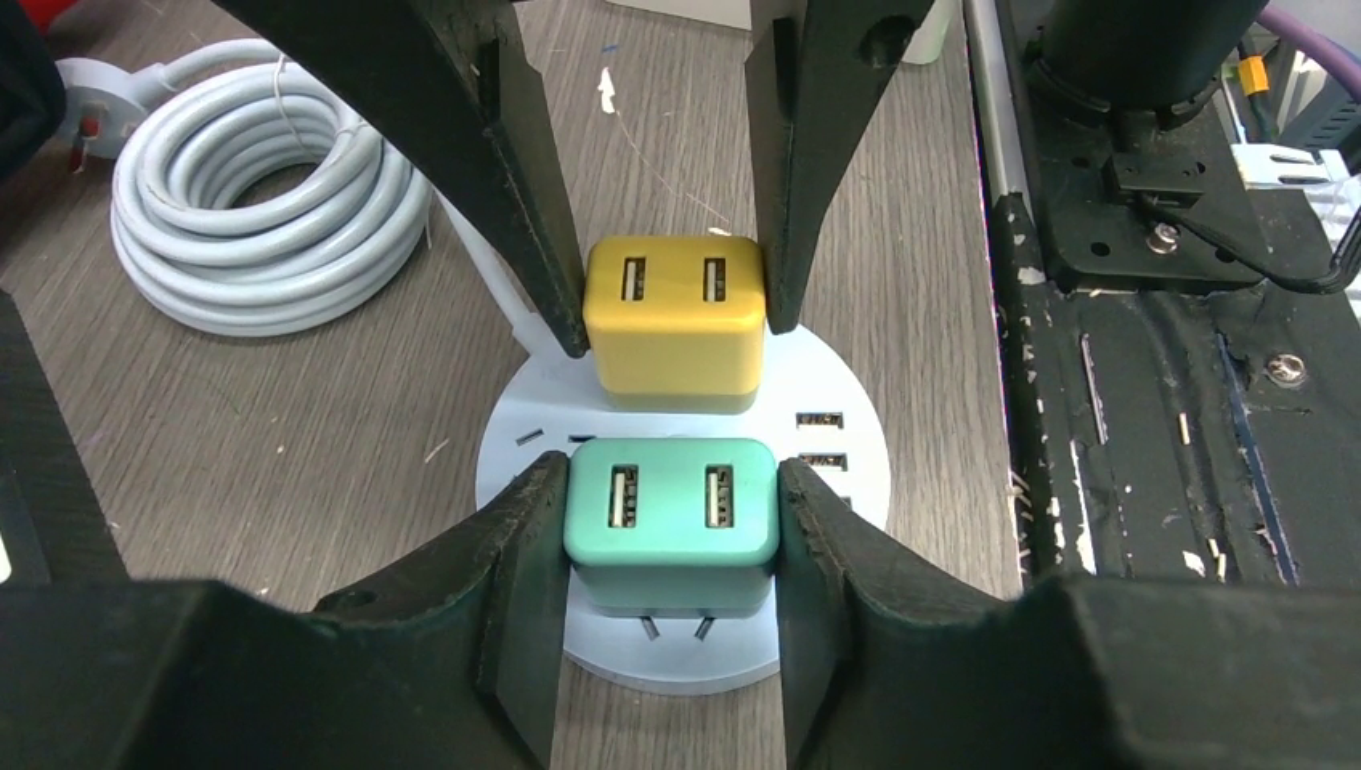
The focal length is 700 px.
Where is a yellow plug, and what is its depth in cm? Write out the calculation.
Position in the image: (673, 287)
Edge pixels: (586, 324), (764, 324)
Size in pixels = 764 - 586 = 178 px
Actual size ≈ 3.7 cm
Depth = focal length * actual size / size in pixels = 700 * 3.7 / 178 = 14.6 cm
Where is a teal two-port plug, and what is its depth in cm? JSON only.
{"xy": [673, 520], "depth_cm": 12.5}
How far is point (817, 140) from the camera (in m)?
0.104
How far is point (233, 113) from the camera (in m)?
0.242
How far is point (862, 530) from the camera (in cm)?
9.9
